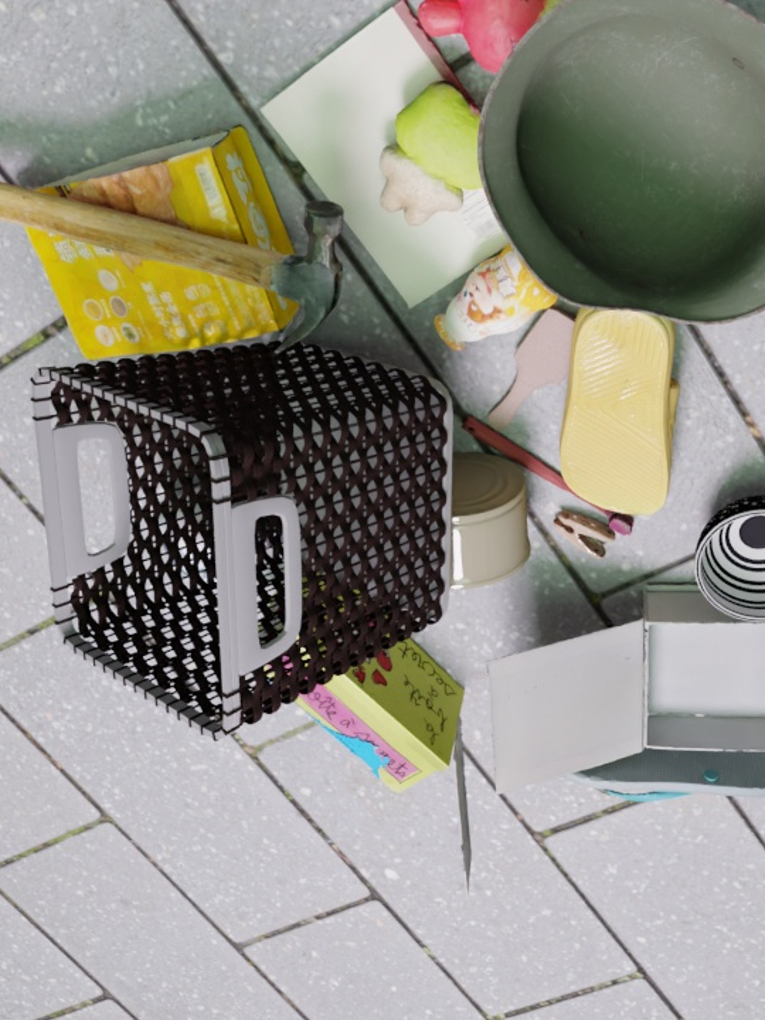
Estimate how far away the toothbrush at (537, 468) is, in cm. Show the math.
Edge pixels: (462, 421), (632, 531)
Actual span across the line of sight ≈ 18.8 cm
Span in the image = √((632 - 462)² + (531 - 421)²) = 202 px
Focal length ≈ 1300 px
Depth = focal length × actual span / span in the image = 1300 × 18.8 / 202 = 121.0 cm
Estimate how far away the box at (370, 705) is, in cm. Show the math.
Edge pixels: (340, 675), (443, 769)
Actual span across the line of sight ≈ 14.0 cm
Span in the image = √((443 - 340)² + (769 - 675)²) = 139 px
Depth = focal length × actual span / span in the image = 1300 × 14.0 / 139 = 130.9 cm
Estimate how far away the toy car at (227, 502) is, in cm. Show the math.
Edge pixels: (214, 540), (281, 495)
Actual span across the line of sight ≈ 7.8 cm
Span in the image = √((281 - 214)² + (540 - 495)²) = 81 px
Depth = focal length × actual span / span in the image = 1300 × 7.8 / 81 = 125.2 cm
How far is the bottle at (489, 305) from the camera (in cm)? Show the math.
Edge pixels: (442, 339), (533, 272)
Actual span across the line of sight ≈ 9.5 cm
Span in the image = √((533 - 442)² + (339 - 272)²) = 113 px
Depth = focal length × actual span / span in the image = 1300 × 9.5 / 113 = 109.3 cm
